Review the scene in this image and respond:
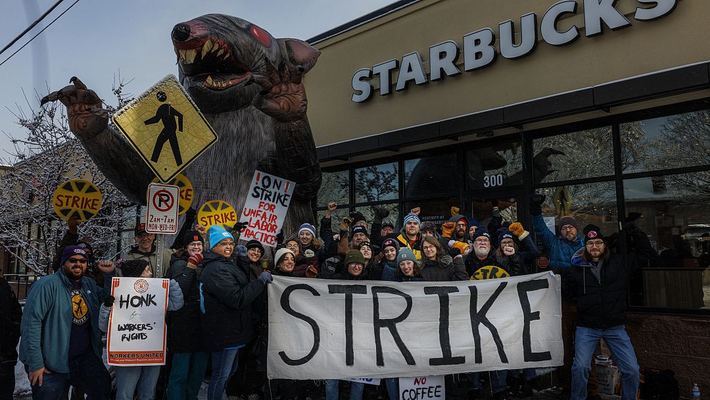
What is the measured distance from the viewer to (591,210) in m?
7.05

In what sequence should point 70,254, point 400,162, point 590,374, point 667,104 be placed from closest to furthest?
point 70,254
point 590,374
point 667,104
point 400,162

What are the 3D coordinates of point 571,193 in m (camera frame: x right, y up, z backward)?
(3.00, 0.09, -7.30)

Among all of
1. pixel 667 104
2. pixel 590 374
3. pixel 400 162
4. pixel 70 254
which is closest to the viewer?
pixel 70 254

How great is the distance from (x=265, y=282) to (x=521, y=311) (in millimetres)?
2427

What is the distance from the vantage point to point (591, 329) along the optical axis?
483cm

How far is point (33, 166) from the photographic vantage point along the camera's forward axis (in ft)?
31.4

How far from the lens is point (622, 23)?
21.8 ft

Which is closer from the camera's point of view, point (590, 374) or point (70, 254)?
point (70, 254)

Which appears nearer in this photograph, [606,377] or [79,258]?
[79,258]

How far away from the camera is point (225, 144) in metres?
5.38

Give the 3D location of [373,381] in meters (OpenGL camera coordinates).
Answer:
(0.17, -1.62, -4.71)

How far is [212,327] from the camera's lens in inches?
168

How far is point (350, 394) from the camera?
15.5 ft

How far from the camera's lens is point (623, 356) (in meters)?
4.69

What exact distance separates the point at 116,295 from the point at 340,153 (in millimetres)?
5776

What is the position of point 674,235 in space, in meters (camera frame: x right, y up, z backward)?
(3.85, -0.42, -6.35)

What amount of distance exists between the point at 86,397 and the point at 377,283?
3075 millimetres

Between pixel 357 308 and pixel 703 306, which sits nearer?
pixel 357 308

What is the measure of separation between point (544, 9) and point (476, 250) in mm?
4023

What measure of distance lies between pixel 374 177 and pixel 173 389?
616 cm

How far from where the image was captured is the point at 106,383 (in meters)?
4.20

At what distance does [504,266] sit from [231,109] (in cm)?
310
